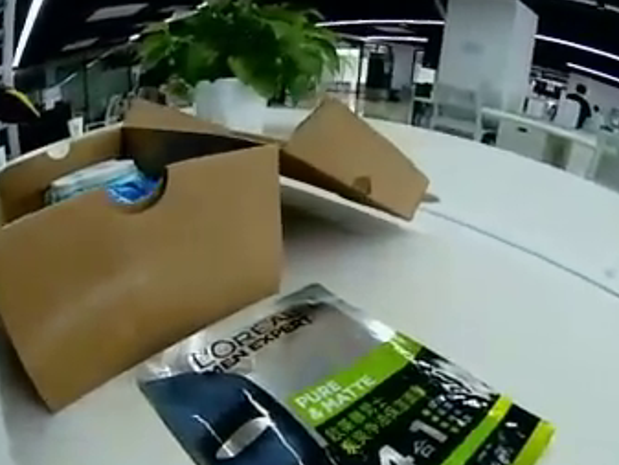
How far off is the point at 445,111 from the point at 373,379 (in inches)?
133.70

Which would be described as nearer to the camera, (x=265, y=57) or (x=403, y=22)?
(x=265, y=57)

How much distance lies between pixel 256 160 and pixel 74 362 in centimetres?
13.1

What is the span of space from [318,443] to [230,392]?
0.048 metres

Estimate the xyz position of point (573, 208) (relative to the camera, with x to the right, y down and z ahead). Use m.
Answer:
(0.375, -0.060, 0.473)

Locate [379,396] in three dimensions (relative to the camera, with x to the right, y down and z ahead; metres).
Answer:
(0.030, 0.070, 0.153)

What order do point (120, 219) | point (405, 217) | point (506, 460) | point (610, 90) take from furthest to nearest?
point (610, 90), point (405, 217), point (120, 219), point (506, 460)

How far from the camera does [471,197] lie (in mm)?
443

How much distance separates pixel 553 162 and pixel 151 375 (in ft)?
11.359

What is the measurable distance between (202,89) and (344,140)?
21.53 inches

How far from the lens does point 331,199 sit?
1.327ft

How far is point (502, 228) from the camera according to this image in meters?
0.357

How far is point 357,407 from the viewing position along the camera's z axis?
0.148 metres

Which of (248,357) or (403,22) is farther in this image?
(403,22)

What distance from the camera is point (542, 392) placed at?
0.155 meters

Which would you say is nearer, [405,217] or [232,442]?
[232,442]

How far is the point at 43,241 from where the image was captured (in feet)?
0.430

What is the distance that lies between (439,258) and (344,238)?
0.078 m

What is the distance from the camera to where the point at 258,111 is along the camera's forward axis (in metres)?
0.740

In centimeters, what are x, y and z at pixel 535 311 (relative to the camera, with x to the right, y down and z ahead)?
(14.8, 4.5, 22.1)

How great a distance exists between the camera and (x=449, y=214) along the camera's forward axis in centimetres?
37.7

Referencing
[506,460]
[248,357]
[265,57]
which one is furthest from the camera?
[265,57]

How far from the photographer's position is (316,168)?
225mm
